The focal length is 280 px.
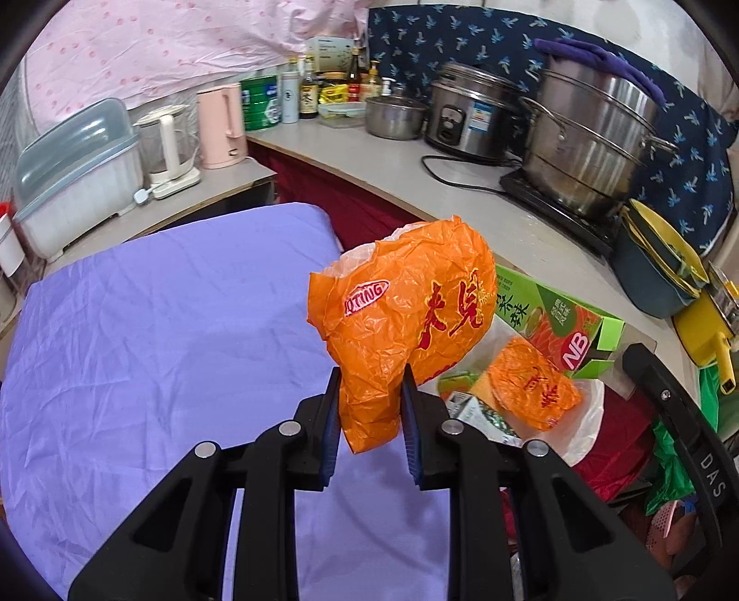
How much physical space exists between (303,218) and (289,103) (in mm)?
615

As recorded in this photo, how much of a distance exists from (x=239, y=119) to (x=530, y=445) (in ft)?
2.697

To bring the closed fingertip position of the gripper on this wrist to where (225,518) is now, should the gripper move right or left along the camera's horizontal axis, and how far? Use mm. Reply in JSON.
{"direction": "left", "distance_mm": 38}

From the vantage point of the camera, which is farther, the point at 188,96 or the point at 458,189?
the point at 188,96

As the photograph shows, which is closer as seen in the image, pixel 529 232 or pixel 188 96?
pixel 529 232

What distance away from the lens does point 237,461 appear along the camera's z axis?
0.065 meters

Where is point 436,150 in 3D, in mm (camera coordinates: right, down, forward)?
(181, -409, 689)

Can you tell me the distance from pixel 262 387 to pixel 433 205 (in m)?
0.389

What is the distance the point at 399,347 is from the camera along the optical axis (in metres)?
0.105

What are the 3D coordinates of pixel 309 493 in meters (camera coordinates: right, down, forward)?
(-0.052, 0.164, 0.197)

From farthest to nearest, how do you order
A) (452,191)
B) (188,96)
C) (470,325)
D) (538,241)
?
(188,96)
(452,191)
(538,241)
(470,325)

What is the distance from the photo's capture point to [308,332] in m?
0.312

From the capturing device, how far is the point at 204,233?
1.336 feet

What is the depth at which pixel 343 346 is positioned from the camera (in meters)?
0.101

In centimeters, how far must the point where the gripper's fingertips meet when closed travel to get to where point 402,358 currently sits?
3.1

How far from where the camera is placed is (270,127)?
2.505 ft

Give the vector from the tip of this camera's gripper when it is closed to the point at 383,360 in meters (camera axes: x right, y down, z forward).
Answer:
(0.005, -0.013, -0.029)

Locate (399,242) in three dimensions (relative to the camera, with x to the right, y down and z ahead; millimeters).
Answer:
(13, -25, 123)

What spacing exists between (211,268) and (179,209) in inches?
12.01

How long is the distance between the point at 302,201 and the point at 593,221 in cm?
77.8

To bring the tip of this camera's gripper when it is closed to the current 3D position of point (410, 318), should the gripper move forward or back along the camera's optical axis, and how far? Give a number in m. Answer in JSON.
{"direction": "back", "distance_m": 0.021}

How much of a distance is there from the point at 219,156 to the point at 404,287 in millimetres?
793

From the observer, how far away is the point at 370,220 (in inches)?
24.94

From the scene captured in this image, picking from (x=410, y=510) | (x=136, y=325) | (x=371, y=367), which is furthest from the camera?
(x=136, y=325)

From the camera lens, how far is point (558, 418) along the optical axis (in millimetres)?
274

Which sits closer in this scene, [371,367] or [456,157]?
[371,367]

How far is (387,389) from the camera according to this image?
9.9cm
